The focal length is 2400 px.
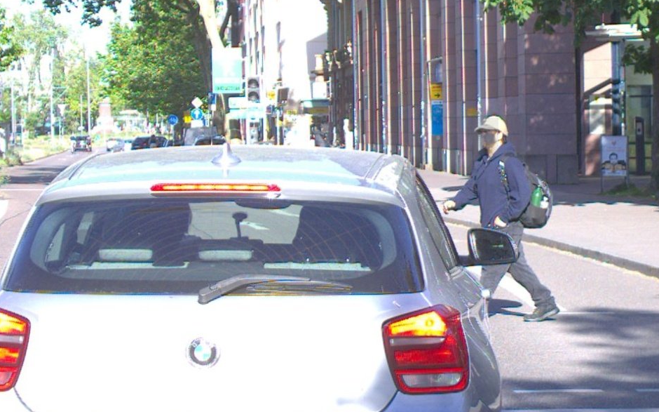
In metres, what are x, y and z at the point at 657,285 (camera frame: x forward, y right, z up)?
(23.46, 3.20, -0.77)

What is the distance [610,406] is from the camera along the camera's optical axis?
13122 mm

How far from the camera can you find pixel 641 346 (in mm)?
16930

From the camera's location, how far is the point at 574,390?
1396 cm

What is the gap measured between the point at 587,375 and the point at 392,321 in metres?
7.98

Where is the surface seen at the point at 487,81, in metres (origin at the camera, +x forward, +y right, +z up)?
(73.01, 4.81, 3.78)

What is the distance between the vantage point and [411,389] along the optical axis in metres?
6.84

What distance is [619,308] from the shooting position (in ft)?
66.8

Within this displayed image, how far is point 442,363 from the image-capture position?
705cm

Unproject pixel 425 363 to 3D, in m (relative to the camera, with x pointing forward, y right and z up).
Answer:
(7.05, 0.28, -0.46)

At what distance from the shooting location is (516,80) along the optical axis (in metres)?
67.4

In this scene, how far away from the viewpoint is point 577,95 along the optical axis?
5995cm

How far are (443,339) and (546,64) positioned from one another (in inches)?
2069

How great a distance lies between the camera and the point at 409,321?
23.1 ft
